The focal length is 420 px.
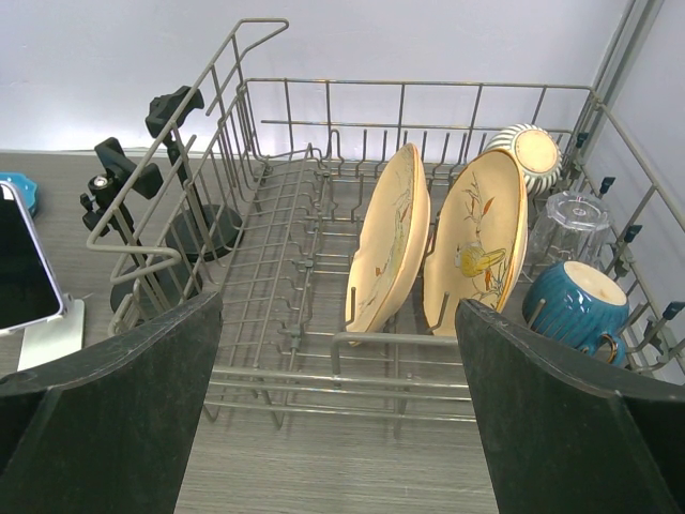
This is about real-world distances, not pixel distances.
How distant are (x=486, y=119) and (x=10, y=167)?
2.771 feet

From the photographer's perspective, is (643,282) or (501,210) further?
(643,282)

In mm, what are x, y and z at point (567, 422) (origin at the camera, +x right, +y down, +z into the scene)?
(40, 30, 74)

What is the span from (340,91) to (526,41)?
0.288m

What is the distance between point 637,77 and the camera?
58.5 centimetres

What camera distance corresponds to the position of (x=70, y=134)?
31.37 inches

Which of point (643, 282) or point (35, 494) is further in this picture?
point (643, 282)

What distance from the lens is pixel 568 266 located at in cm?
40.0

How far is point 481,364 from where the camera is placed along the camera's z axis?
0.121 m

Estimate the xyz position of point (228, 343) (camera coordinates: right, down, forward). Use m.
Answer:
(-0.134, 0.101, 0.486)

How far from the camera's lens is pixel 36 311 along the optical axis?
1.443ft

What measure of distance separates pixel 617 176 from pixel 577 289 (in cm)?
33.6

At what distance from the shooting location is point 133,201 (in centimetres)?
67.0

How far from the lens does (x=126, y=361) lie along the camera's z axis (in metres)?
0.086

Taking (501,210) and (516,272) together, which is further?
(501,210)

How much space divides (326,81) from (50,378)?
2.012 ft

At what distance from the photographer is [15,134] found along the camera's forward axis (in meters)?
0.807

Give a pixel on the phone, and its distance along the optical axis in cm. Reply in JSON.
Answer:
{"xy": [24, 262], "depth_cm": 42.8}
